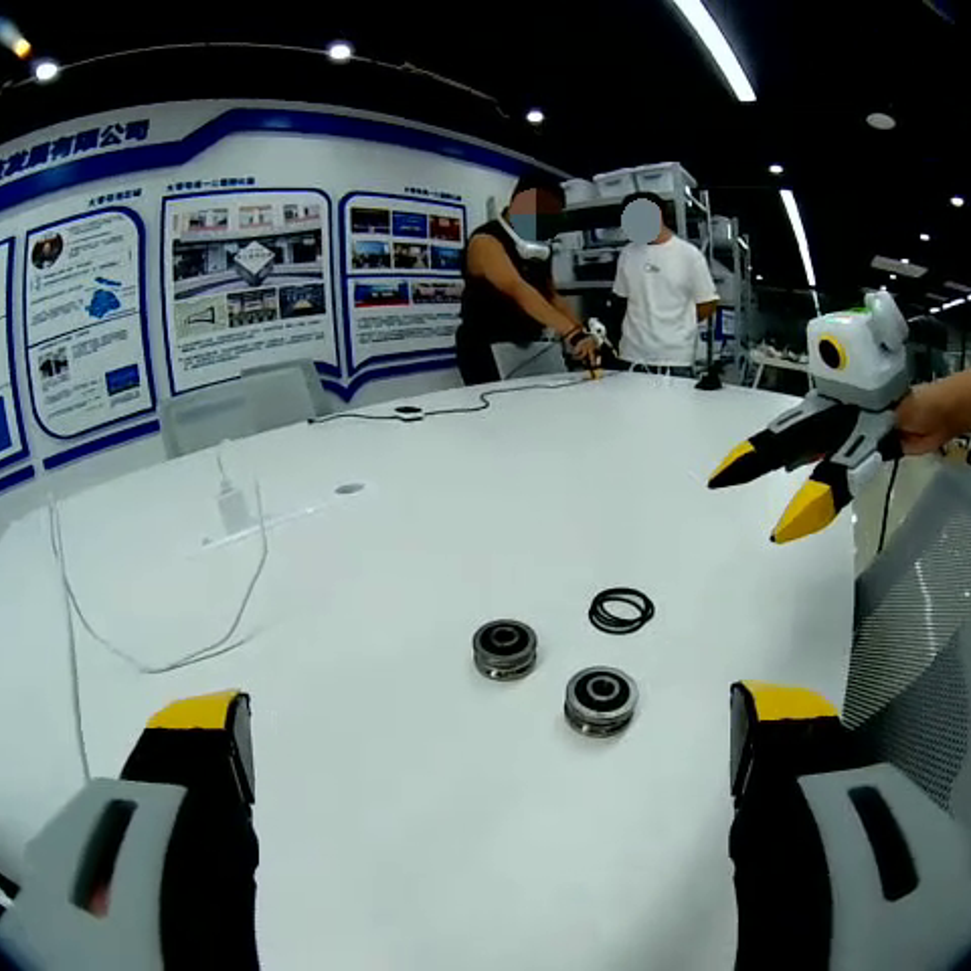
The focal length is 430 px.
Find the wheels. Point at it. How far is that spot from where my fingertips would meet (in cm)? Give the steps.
Where the fingertips would meet: pixel (495, 697), depth ≈ 11.6 cm
Wheels: pixel (504, 648), depth ≈ 25.5 cm
Forward = object depth - fingertip depth = 25.5 - 11.6 = 13.9 cm
Right of the fingertips ≈ 1.0 cm
Down from the fingertips ≈ 3.6 cm
Total distance = √(forward² + right² + down²) = √(13.9² + 1.0² + 3.6²) = 14.4 cm
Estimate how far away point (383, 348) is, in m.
2.44
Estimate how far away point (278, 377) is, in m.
1.02
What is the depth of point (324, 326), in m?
2.12
